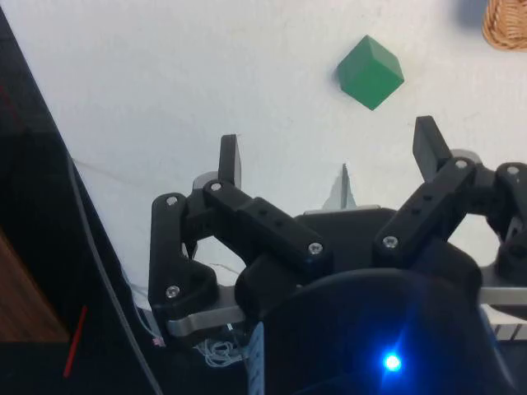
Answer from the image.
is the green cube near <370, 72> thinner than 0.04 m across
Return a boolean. False
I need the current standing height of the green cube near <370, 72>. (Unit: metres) 0.050 m
